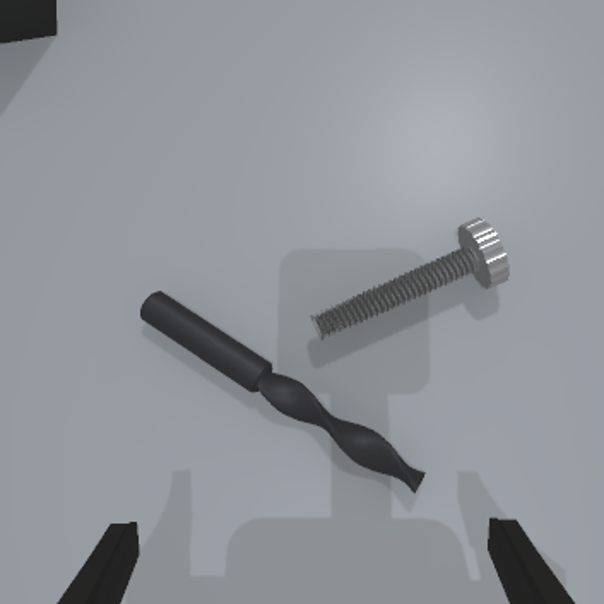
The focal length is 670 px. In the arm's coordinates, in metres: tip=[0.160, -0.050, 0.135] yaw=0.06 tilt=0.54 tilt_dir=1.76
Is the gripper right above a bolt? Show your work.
Bolt: at (473, 257)
Spot straight below the gripper: (326, 521)
Offset right in the image ≈ 0.042 m
Offset up in the image ≈ 0.069 m
Image right, in the arm's axes = (cos(yaw), sin(yaw)) = (cos(0.06), sin(0.06)) = (0.998, 0.060)
Image up, in the arm's axes = (-sin(yaw), cos(yaw)) = (-0.060, 0.998)
Move = offset right × image right + offset up × image up = 0.042 × (0.998, 0.060) + 0.069 × (-0.060, 0.998) = (0.038, 0.071) m
Goal = tip + move = (0.160, -0.050) + (0.038, 0.071) = (0.198, 0.021) m
Distance to move = √(0.038² + 0.071²) = 0.081 m
Lined up (within 0.02 m)? 0.081 ≥ 0.02, so no
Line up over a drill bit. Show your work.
Drill bit: at (272, 385)
Spot straight below the gripper: (326, 521)
Offset right in the image ≈ -0.013 m
Offset up in the image ≈ 0.036 m
Image right, in the arm's axes = (cos(yaw), sin(yaw)) = (cos(0.06), sin(0.06)) = (0.998, 0.060)
Image up, in the arm's axes = (-sin(yaw), cos(yaw)) = (-0.060, 0.998)
Move = offset right × image right + offset up × image up = -0.013 × (0.998, 0.060) + 0.036 × (-0.060, 0.998) = (-0.015, 0.035) m
Goal = tip + move = (0.160, -0.050) + (-0.015, 0.035) = (0.145, -0.015) m
Distance to move = √((-0.015)² + 0.035²) = 0.038 m
Lined up to begin with (within 0.02 m)? 0.038 ≥ 0.02, so no
